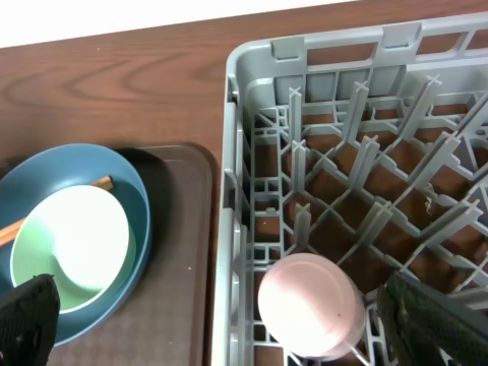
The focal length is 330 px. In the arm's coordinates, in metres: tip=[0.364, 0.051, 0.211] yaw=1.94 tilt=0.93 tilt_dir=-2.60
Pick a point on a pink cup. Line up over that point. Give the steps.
Pink cup: pixel (309, 303)
Where the gripper would land: (269, 337)
Gap right in the picture: about 0.031 m
Gap up in the picture: about 0.015 m
Picture right, in the arm's axes = (cos(yaw), sin(yaw)) = (cos(1.94), sin(1.94)) = (-0.361, 0.933)
Picture up, in the arm's axes = (-sin(yaw), cos(yaw)) = (-0.933, -0.361)
Move = gap right * picture right + gap up * picture up = 0.031 * (-0.361, 0.933) + 0.015 * (-0.933, -0.361) = (-0.025, 0.024) m
Goal = tip + move = (0.364, 0.051) + (-0.025, 0.024) = (0.339, 0.075) m
Distance to move = sqrt((-0.025)^2 + 0.024^2) = 0.035 m
Already lined up (within 0.02 m)? 0.035 >= 0.02, so no
